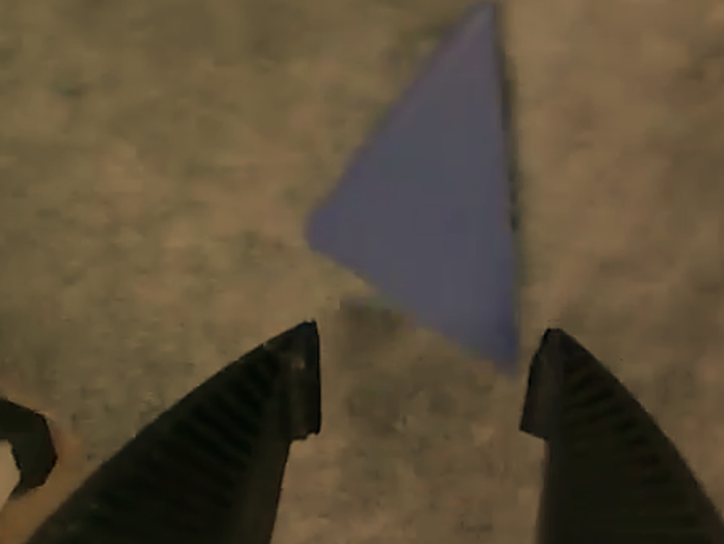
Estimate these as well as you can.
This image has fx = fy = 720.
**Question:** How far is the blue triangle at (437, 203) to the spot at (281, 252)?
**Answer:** around 3.1cm

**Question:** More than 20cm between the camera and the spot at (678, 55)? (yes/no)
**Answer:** no

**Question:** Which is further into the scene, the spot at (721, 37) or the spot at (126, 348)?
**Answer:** the spot at (126, 348)

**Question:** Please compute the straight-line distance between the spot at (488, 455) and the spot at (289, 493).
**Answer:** around 4.4cm

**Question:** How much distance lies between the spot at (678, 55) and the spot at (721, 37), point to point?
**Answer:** around 0.7cm

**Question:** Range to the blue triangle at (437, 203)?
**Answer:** around 12.0cm

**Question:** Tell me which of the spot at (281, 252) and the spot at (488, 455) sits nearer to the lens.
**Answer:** the spot at (281, 252)

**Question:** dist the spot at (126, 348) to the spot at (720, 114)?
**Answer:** around 11.4cm

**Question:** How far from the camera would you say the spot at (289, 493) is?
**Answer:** around 16.0cm

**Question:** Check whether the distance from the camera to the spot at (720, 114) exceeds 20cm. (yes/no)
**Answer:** no

